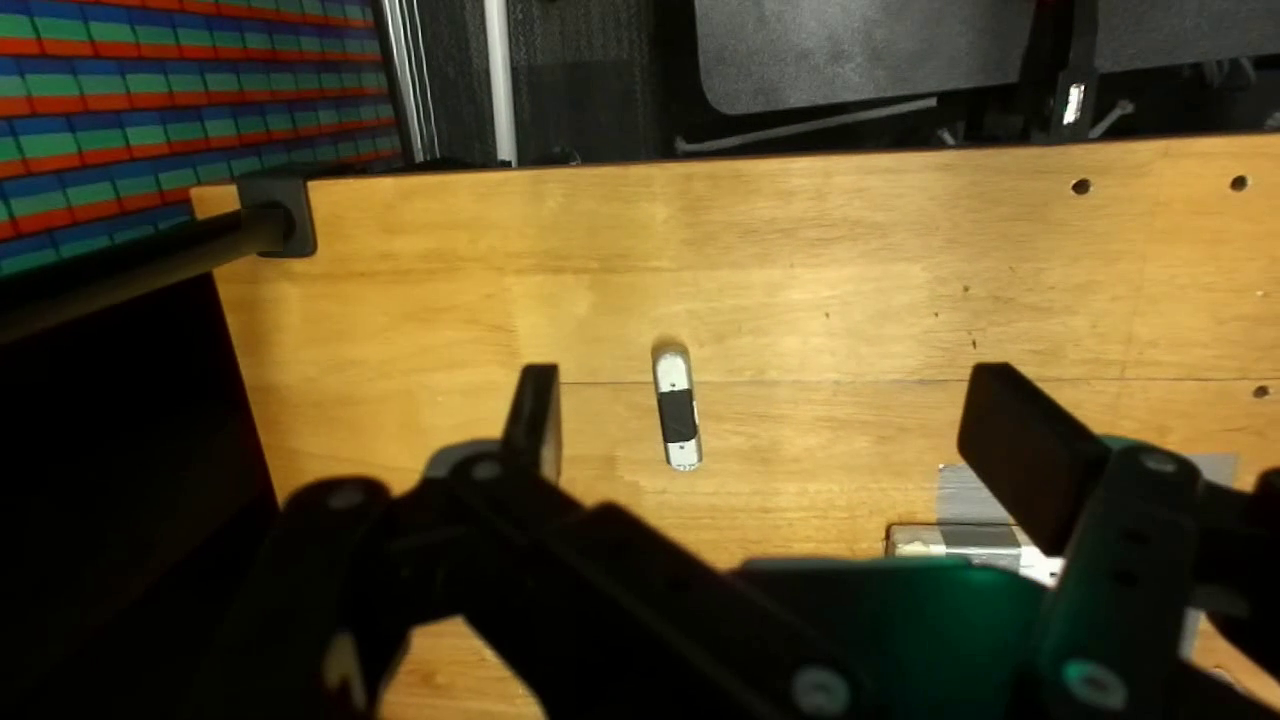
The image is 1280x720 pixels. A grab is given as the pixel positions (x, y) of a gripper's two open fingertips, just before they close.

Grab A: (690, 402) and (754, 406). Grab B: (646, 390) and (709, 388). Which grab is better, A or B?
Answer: B

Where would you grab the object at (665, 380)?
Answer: [[647, 407], [712, 402]]

